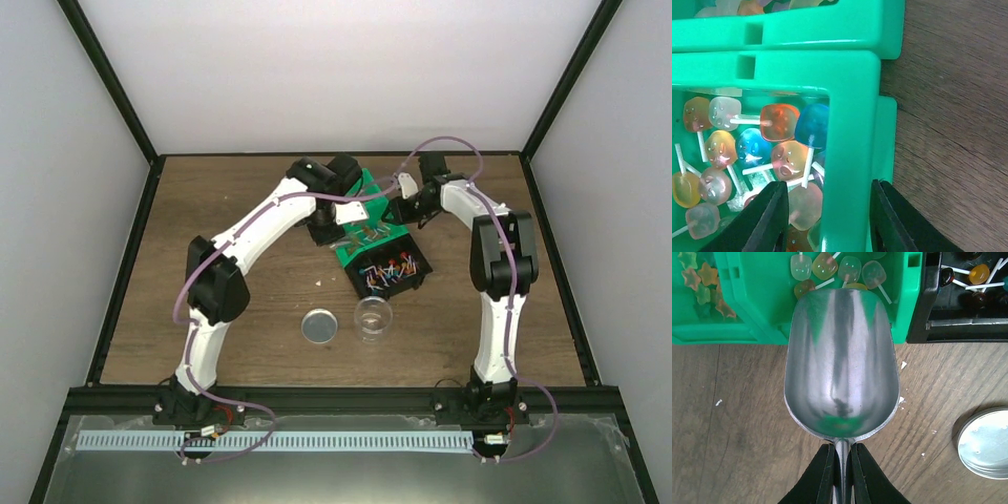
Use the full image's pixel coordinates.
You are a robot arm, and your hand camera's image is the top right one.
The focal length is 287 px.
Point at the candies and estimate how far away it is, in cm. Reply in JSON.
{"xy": [748, 153], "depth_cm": 16.4}
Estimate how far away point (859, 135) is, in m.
0.082
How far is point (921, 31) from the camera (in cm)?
13.5
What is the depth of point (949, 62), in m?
0.129
